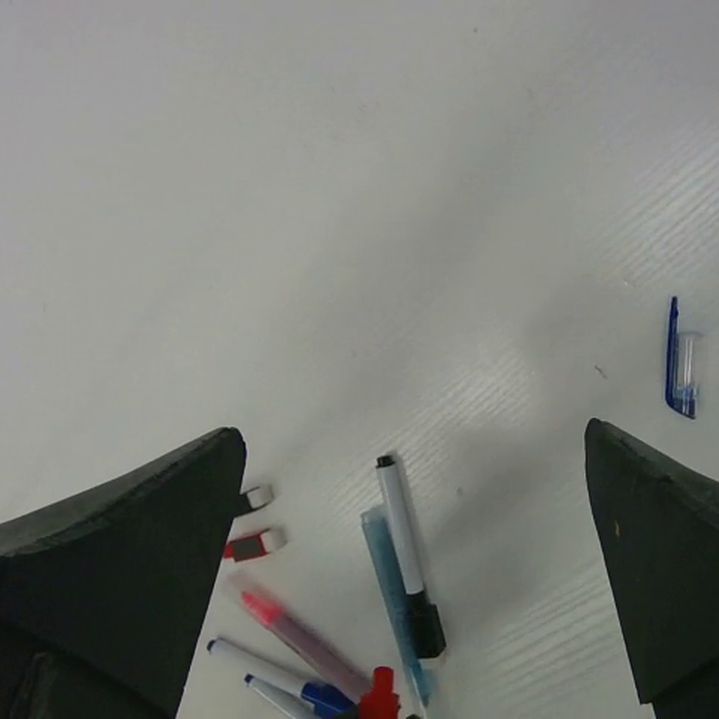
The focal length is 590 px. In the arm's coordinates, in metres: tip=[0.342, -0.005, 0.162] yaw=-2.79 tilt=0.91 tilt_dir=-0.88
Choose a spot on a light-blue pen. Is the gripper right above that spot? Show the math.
Light-blue pen: pixel (375, 517)
Where the gripper would land: (540, 395)
Gap right in the picture ≈ -0.088 m
Gap up in the picture ≈ -0.067 m
Picture right, in the arm's axes = (cos(yaw), sin(yaw)) = (cos(-2.79), sin(-2.79)) = (-0.939, -0.344)
Picture up, in the arm's axes = (-sin(yaw), cos(yaw)) = (0.344, -0.939)
Move = gap right × picture right + gap up × picture up = -0.088 × (-0.939, -0.344) + (-0.067) × (0.344, -0.939) = (0.060, 0.093) m
Target = tip + move = (0.342, -0.005) + (0.060, 0.093) = (0.402, 0.088) m
Distance to move = √(0.060² + 0.093²) = 0.111 m
Lined up (within 0.02 m)? 0.111 ≥ 0.02, so no
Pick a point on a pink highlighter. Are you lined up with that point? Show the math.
Pink highlighter: pixel (244, 590)
Where the gripper would land: (540, 395)
Gap right in the picture ≈ -0.177 m
Gap up in the picture ≈ -0.119 m
Picture right, in the arm's axes = (cos(yaw), sin(yaw)) = (cos(-2.79), sin(-2.79)) = (-0.939, -0.344)
Picture up, in the arm's axes = (-sin(yaw), cos(yaw)) = (0.344, -0.939)
Move = gap right × picture right + gap up × picture up = -0.177 × (-0.939, -0.344) + (-0.119) × (0.344, -0.939) = (0.125, 0.173) m
Target = tip + move = (0.342, -0.005) + (0.125, 0.173) = (0.467, 0.168) m
Distance to move = √(0.125² + 0.173²) = 0.213 m
Lined up (within 0.02 m)? 0.213 ≥ 0.02, so no
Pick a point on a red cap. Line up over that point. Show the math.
Red cap: pixel (381, 695)
Where the gripper would land: (540, 395)
Gap right in the picture ≈ -0.057 m
Gap up in the picture ≈ -0.126 m
Picture right, in the arm's axes = (cos(yaw), sin(yaw)) = (cos(-2.79), sin(-2.79)) = (-0.939, -0.344)
Picture up, in the arm's axes = (-sin(yaw), cos(yaw)) = (0.344, -0.939)
Move = gap right × picture right + gap up × picture up = -0.057 × (-0.939, -0.344) + (-0.126) × (0.344, -0.939) = (0.010, 0.138) m
Target = tip + move = (0.342, -0.005) + (0.010, 0.138) = (0.352, 0.133) m
Distance to move = √(0.010² + 0.138²) = 0.138 m
Already lined up (within 0.02 m)? 0.138 ≥ 0.02, so no
